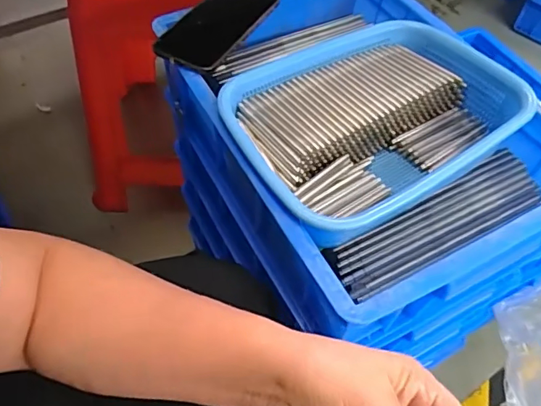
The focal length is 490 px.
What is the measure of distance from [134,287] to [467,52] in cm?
43.2

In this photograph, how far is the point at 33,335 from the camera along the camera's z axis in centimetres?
33.7

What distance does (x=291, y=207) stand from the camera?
396 mm

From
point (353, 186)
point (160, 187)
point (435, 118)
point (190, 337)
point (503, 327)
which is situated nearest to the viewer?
point (190, 337)

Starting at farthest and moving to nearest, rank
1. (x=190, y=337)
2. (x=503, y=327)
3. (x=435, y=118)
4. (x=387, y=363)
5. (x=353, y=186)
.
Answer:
(x=503, y=327) → (x=435, y=118) → (x=353, y=186) → (x=190, y=337) → (x=387, y=363)

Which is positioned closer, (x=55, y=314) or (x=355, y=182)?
(x=55, y=314)

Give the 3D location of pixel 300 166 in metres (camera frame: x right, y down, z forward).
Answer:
(0.028, -0.036, 0.459)

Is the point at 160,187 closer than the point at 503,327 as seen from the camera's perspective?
No

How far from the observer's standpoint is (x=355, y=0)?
660mm

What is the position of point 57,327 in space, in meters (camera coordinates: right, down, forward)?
(-0.143, 0.082, 0.333)

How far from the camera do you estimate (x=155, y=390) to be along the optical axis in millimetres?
338

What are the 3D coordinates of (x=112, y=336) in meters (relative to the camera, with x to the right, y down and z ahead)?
(-0.106, 0.087, 0.333)

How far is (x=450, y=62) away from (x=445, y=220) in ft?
0.64

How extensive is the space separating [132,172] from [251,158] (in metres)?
0.57

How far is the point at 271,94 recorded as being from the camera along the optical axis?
0.49m

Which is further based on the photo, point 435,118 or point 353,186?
point 435,118

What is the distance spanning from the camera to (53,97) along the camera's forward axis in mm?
1296

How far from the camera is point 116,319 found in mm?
336

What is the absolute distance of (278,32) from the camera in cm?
63.1

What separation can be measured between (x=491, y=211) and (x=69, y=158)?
893 millimetres

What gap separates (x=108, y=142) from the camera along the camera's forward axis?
886 millimetres

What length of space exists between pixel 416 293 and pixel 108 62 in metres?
0.59

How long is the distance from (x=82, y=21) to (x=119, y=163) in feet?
0.99
